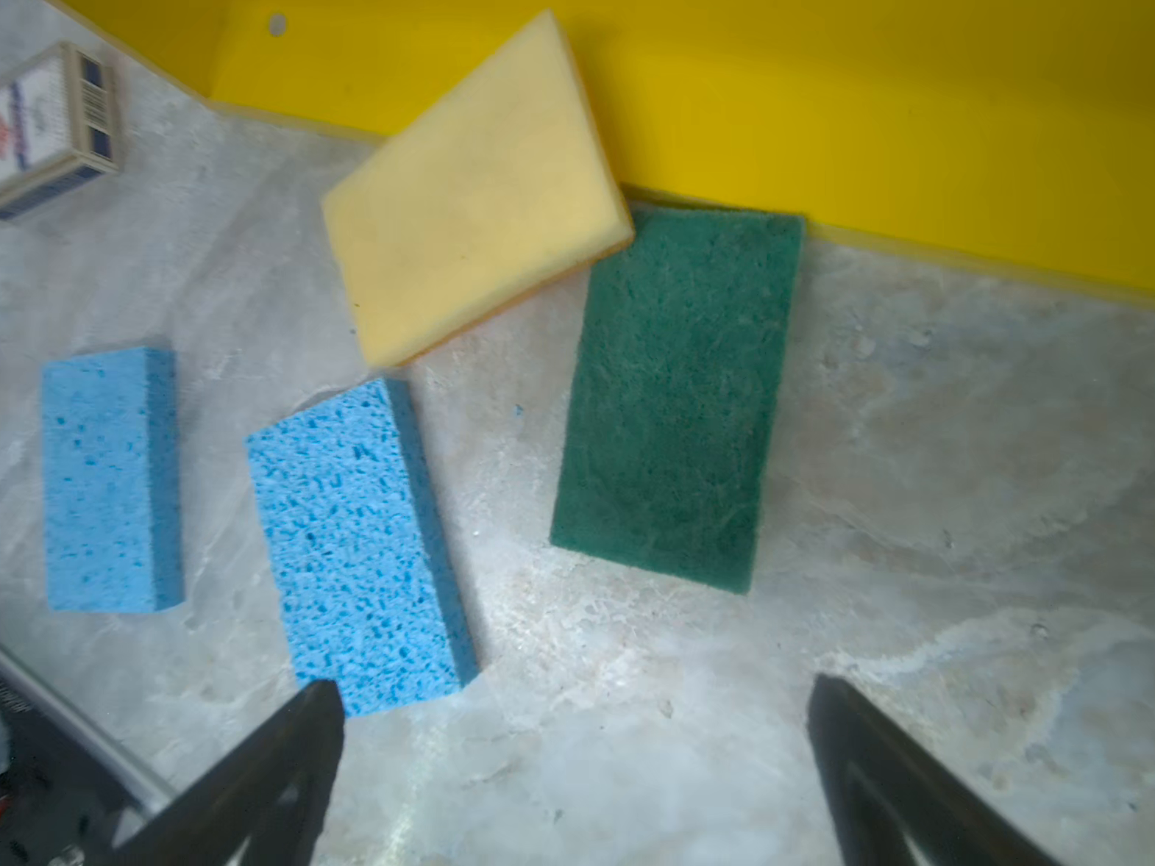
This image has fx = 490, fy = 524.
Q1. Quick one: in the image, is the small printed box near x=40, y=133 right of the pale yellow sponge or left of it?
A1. left

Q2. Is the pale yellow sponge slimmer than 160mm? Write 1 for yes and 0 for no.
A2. 1

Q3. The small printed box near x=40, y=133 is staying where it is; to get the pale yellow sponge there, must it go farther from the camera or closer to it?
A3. farther

